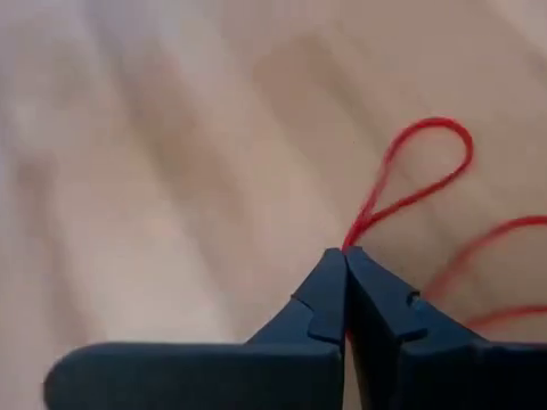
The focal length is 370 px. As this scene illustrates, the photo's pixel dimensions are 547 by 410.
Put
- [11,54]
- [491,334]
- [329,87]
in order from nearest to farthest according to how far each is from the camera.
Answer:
[491,334]
[329,87]
[11,54]

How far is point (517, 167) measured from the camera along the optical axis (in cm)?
10.9

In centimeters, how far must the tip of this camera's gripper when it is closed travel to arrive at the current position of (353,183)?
2.9

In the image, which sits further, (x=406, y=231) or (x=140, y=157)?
(x=140, y=157)

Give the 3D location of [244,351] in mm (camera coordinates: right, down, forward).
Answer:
(-3, 14, 35)

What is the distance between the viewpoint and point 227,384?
0.118 feet

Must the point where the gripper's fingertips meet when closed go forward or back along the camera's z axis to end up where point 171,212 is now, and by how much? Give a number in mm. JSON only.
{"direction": "forward", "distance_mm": 20}

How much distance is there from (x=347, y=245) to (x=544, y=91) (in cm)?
8.7

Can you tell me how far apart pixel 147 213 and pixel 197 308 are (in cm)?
3.7

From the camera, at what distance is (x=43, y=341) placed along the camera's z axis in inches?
4.72

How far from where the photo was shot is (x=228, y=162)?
0.130 meters

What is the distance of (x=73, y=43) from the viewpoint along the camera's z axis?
16.6 centimetres

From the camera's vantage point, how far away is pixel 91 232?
0.130 meters

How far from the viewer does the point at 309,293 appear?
76 mm

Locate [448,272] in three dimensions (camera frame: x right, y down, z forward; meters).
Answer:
(0.051, 0.020, 0.103)

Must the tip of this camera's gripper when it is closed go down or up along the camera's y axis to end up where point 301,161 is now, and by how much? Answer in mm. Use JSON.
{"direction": "up", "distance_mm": 35}

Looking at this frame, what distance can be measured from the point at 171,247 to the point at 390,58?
0.336 ft

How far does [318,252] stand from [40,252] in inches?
3.70

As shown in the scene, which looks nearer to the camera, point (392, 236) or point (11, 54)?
point (392, 236)

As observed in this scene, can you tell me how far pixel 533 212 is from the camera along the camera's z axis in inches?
4.07

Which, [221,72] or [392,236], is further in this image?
[221,72]

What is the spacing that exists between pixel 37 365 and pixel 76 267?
30 millimetres

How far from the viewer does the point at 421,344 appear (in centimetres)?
5.5

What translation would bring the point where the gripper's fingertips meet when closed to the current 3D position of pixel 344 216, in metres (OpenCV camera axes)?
(0.001, -0.016, 0.007)

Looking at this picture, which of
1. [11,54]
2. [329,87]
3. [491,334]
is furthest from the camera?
[11,54]

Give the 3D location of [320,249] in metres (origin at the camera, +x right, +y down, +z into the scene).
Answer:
(0.015, 0.014, 0.113)

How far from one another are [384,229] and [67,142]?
0.396 feet
